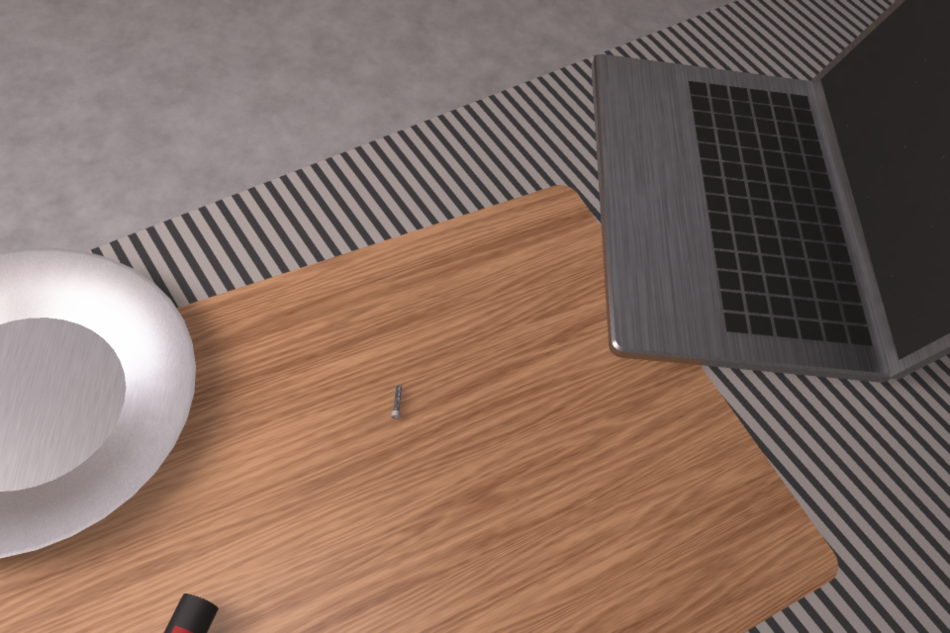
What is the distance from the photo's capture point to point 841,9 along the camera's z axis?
85.5 cm

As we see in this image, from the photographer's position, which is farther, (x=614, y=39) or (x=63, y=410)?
(x=614, y=39)

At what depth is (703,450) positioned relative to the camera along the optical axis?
1.843ft

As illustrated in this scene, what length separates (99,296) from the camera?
0.551m

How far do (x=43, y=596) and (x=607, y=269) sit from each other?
41.9cm

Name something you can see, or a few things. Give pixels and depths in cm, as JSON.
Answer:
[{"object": "laptop", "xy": [782, 207], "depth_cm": 67.5}]

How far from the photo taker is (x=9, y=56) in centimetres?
169.6

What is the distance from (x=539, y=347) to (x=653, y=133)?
236 millimetres

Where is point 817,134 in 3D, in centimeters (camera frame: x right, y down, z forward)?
(30.1, -16.0, 73.0)

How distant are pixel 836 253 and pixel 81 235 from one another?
51.02 inches

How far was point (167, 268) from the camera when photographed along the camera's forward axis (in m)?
0.584

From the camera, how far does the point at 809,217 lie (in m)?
0.673

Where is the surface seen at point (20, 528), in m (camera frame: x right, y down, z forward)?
(-0.253, 0.118, 0.463)

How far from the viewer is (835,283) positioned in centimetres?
64.0

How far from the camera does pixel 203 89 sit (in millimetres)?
1717

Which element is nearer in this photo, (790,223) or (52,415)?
(52,415)

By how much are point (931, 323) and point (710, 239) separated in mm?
165

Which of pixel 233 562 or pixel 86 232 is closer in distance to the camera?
pixel 233 562
